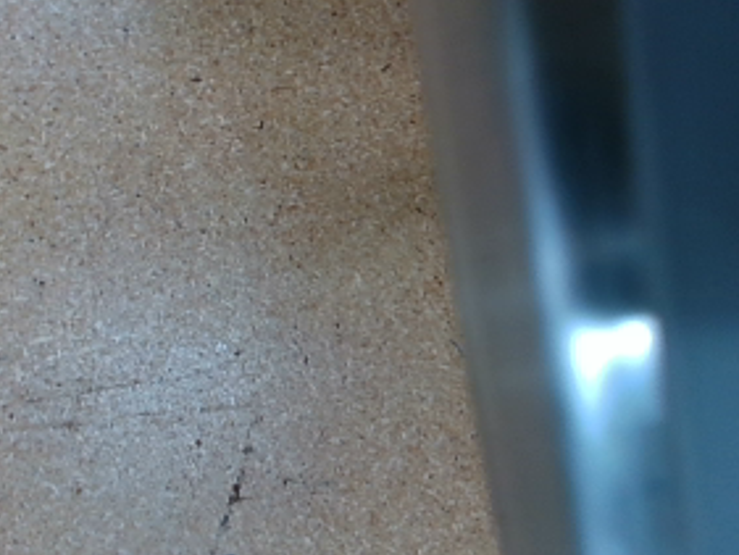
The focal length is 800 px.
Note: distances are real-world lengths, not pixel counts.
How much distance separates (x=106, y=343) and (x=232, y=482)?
0.059 m

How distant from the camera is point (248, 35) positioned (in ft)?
0.816

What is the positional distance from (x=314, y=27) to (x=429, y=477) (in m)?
0.152

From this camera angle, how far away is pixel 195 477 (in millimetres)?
257

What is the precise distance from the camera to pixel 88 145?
0.794ft

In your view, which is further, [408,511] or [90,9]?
[408,511]

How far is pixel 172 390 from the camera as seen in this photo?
0.253 m

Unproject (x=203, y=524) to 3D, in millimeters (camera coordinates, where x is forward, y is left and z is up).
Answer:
(258, 52, -78)

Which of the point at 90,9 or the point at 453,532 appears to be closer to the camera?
the point at 90,9

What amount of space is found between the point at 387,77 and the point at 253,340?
0.095m

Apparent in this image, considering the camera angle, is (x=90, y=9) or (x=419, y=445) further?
(x=419, y=445)

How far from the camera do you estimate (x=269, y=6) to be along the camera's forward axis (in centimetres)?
24.9

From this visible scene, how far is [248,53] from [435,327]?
0.106 metres

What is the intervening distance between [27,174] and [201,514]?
117 millimetres

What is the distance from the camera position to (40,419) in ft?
0.808

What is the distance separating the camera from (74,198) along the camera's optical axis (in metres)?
0.243

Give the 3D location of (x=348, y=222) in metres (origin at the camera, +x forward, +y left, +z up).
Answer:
(0.260, 0.007, 0.018)

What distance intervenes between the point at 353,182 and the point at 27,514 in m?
0.142

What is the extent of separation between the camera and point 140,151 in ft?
0.805

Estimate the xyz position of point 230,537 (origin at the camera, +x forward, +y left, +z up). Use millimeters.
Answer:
(260, 44, -83)

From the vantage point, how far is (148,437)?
0.253 m
